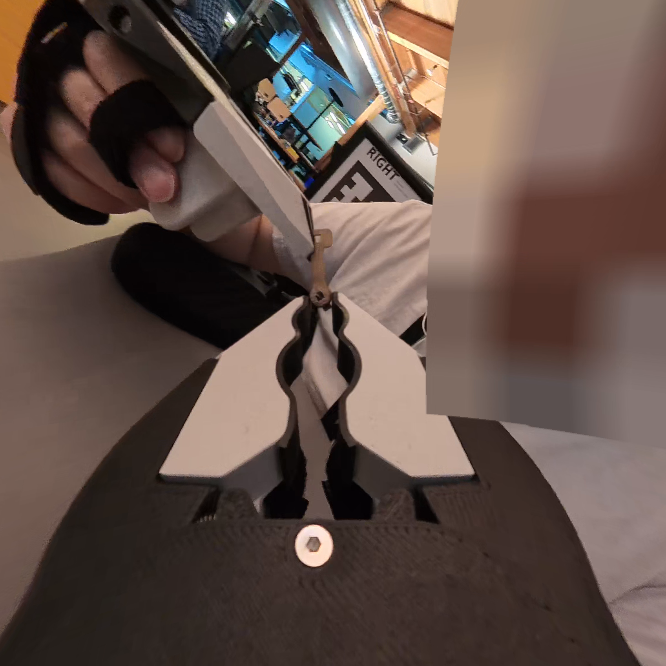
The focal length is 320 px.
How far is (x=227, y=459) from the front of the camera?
0.067 meters

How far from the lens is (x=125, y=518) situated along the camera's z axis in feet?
0.188

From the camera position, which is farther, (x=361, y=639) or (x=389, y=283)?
(x=389, y=283)

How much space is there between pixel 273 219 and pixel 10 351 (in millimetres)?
150

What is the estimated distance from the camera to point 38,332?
6.73 inches

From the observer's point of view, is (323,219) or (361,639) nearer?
(361,639)

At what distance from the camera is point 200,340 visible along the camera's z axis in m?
0.276

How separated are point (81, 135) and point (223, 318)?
0.171m

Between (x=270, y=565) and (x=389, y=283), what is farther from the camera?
(x=389, y=283)

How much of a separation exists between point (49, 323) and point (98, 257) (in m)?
0.086

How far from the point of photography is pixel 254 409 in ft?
0.259

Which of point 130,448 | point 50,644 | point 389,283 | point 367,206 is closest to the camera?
point 50,644

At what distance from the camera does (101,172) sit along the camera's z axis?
0.486 feet

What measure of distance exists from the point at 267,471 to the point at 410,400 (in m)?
0.039

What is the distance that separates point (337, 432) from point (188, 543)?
297 millimetres

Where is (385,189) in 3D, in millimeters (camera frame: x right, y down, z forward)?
(122, -335, 734)

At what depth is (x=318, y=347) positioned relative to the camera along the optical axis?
40.2 cm

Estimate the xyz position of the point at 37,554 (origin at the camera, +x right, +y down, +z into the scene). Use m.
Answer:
(-0.113, 0.084, 0.119)

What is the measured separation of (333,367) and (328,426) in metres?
0.068

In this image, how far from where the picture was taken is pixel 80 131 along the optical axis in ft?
0.450

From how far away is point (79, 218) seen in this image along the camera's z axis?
170 millimetres

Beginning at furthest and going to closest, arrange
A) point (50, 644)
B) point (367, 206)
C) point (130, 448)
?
point (367, 206), point (130, 448), point (50, 644)

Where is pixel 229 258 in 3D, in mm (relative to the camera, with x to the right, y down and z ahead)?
(-137, -100, 414)
